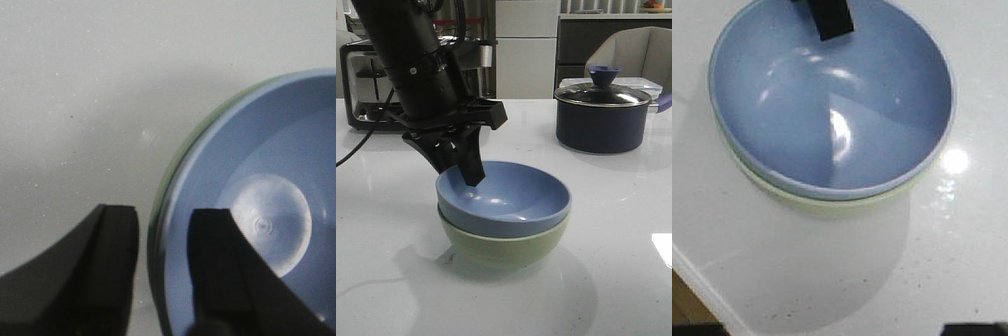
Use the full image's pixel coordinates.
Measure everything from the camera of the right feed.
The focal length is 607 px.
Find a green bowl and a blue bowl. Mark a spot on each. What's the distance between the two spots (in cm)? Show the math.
Green bowl: at (855, 203), depth ≈ 31.9 cm
Blue bowl: at (829, 90), depth ≈ 38.8 cm
Difference in the image plane ≈ 7.3 cm
Depth difference = 38.8 − 31.9 = 6.9 cm
Total distance = √(difference in the image plane² + depth difference²) = √(7.3² + 6.9²) = 10.0 cm
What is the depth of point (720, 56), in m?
0.330
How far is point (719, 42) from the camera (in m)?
0.330
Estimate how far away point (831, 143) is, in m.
0.378
